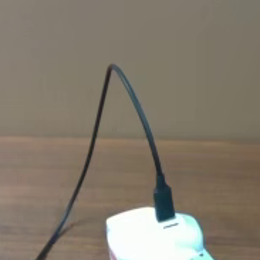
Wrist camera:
Query: Estimate how far from the lens the white adapter near (151, 242) is. Give it in centimetres. Round it.
Result: 33 centimeters
Query: Estimate how far from the lens pixel (2, 250) is. Give it in centimetres. Round it.
Result: 44 centimeters
Query: Estimate how far from the lens pixel (139, 176) is. Give it in centimetres. Round it.
Result: 55 centimeters
Query: Estimate how far from the lens pixel (44, 57) is. Give it in centimetres. Round it.
Result: 64 centimeters
Query: Estimate how far from the lens pixel (216, 81) is. Give it in centimetres. Round it.
Result: 60 centimeters
